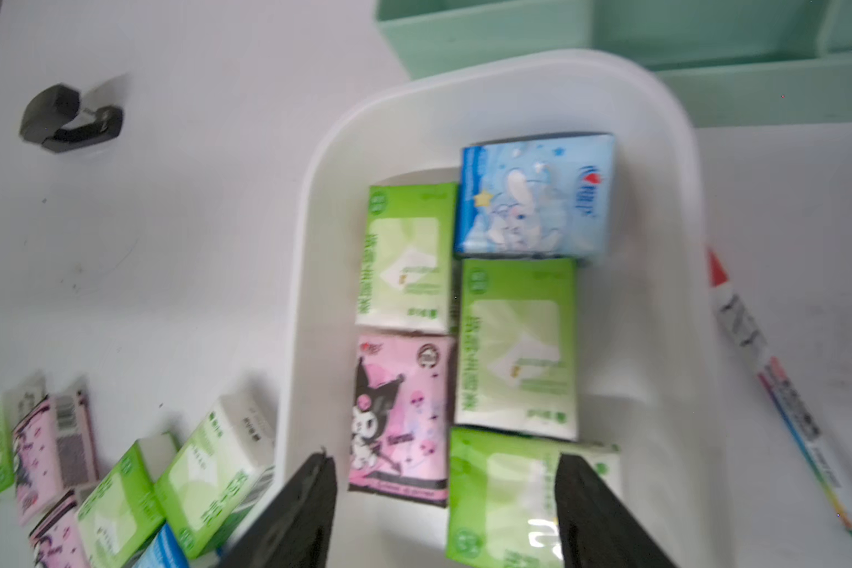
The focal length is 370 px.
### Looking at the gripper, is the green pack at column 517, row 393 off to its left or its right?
right

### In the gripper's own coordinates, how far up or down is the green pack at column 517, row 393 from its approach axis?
down by 2.9 cm

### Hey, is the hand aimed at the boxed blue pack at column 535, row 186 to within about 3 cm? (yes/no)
no

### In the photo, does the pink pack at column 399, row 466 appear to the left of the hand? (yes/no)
yes

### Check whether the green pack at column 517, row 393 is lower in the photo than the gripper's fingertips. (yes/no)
no

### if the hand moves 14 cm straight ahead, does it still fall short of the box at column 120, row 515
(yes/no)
no

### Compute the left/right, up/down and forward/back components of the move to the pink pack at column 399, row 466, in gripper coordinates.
left by 1.7 cm, down by 6.8 cm and forward by 5.3 cm

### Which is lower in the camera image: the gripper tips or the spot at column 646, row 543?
the spot at column 646, row 543

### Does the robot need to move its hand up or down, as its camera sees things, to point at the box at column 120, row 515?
down

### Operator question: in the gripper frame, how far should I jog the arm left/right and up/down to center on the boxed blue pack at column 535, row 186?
right by 4.5 cm and up by 4.1 cm

